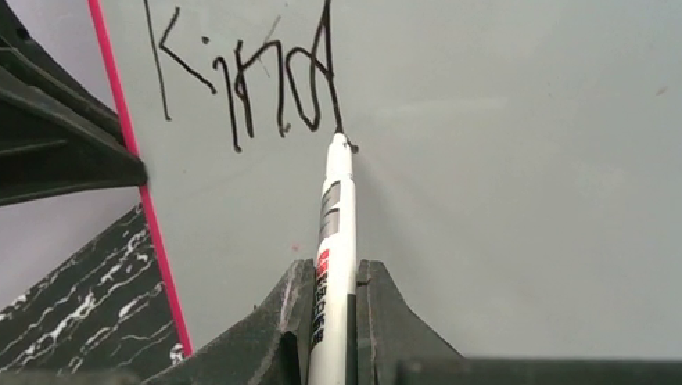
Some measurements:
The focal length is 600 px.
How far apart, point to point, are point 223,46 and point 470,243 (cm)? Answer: The actual distance between point 223,46 and point 470,243 is close to 11.5 centimeters.
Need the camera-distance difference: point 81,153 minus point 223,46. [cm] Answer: The offset in depth of point 81,153 relative to point 223,46 is 4.5 centimeters.
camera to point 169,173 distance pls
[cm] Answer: From the lens, point 169,173 is about 26.3 centimeters away.
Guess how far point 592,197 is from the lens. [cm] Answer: By my estimate, point 592,197 is 18.2 centimeters from the camera.
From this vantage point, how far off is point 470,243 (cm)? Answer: In this image, the depth of point 470,243 is roughly 20.9 centimeters.
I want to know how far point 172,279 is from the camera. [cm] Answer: From where the picture was taken, point 172,279 is about 28.7 centimeters away.
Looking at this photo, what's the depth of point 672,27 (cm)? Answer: From where the picture was taken, point 672,27 is about 15.3 centimeters away.
